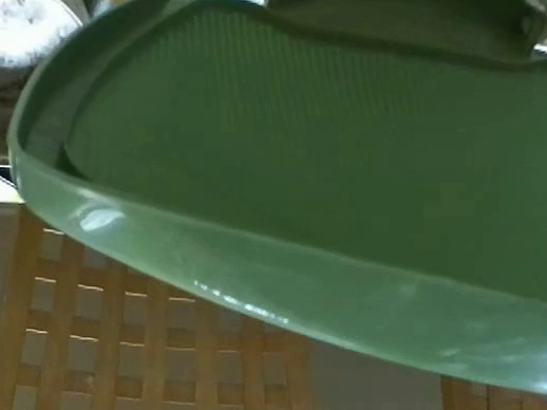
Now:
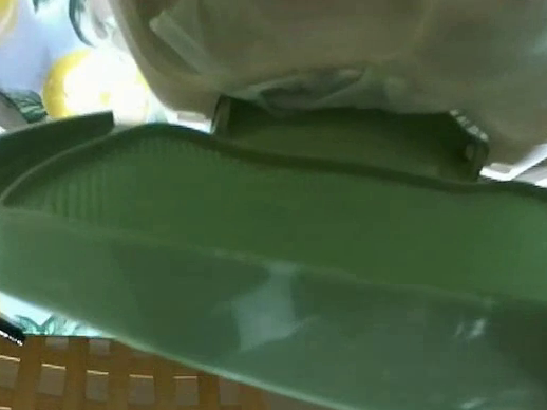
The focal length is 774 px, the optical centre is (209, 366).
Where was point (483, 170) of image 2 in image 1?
[537, 45]
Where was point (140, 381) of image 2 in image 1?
hidden
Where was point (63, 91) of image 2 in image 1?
out of view
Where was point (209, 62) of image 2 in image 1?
out of view
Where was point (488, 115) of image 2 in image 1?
out of view
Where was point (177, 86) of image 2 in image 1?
out of view
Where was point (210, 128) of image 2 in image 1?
out of view
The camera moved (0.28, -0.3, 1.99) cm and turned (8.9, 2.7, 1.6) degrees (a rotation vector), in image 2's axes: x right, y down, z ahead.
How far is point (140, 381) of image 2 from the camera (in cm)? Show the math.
Same point in image 1: hidden, so can't triangulate
Depth ≈ 98.7 cm
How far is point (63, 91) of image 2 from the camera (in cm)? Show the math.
Same point in image 1: out of view, so can't triangulate
Depth ≈ 53.2 cm
